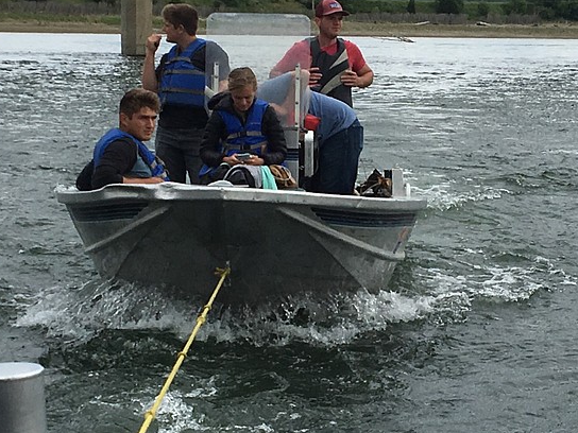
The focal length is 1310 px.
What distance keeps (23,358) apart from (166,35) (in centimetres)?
325

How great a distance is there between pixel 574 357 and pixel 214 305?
2781mm

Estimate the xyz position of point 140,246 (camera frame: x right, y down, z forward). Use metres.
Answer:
(-1.08, 0.22, 9.58)

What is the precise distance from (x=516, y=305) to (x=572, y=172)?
33.6 ft

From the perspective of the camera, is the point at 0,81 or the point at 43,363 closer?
the point at 43,363

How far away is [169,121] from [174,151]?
0.25 meters

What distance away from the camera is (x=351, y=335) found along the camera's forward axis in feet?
33.5

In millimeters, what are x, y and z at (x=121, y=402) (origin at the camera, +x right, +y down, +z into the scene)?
(-1076, 1202, 8465)

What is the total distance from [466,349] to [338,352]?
1.06m

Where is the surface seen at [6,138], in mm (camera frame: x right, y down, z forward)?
(-5296, -1462, 24981)

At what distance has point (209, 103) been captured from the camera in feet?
34.4

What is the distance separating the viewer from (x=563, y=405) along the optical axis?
8706 millimetres

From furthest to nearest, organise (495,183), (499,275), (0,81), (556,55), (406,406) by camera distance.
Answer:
(556,55), (0,81), (495,183), (499,275), (406,406)

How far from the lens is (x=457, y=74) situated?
50.3 m

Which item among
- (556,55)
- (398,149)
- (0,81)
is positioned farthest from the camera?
(556,55)

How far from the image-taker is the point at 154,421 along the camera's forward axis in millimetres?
7982

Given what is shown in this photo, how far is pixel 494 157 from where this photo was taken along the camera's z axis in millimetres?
23193

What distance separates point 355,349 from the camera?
32.4 feet

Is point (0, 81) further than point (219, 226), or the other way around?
point (0, 81)

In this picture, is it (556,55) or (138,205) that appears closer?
(138,205)

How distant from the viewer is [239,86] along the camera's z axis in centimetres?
992

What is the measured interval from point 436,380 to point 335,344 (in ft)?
3.35

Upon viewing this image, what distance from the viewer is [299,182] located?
34.5 ft
